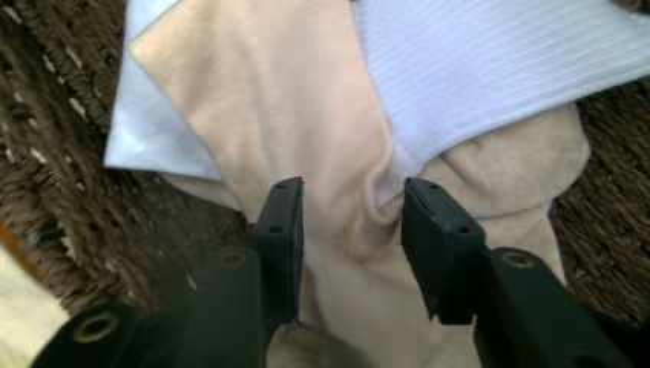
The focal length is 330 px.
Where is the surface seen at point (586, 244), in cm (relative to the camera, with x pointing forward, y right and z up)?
(13.4, 10.6, -2.5)

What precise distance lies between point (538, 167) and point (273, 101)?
0.091 m

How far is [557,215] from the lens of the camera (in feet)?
0.444

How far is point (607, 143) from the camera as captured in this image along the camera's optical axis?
13.2 cm

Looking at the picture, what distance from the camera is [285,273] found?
0.073 m

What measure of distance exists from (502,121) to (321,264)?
2.90 inches

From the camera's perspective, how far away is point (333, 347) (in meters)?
0.116

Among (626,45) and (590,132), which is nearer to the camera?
(626,45)

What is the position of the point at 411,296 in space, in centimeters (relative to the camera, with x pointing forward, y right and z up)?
(10.6, 2.8, -3.6)

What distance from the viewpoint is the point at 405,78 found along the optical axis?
0.117 meters

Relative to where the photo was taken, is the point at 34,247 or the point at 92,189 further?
the point at 92,189

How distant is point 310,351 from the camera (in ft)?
0.397

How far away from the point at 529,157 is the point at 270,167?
8.7 centimetres

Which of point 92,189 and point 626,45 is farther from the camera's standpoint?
point 92,189

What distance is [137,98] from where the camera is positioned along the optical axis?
129 mm

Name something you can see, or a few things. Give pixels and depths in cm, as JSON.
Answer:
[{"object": "beige sock", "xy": [322, 123], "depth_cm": 12.0}, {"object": "white sock", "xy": [498, 68], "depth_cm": 10.4}]

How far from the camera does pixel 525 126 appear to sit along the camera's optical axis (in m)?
0.106

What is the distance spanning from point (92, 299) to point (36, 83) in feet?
0.289
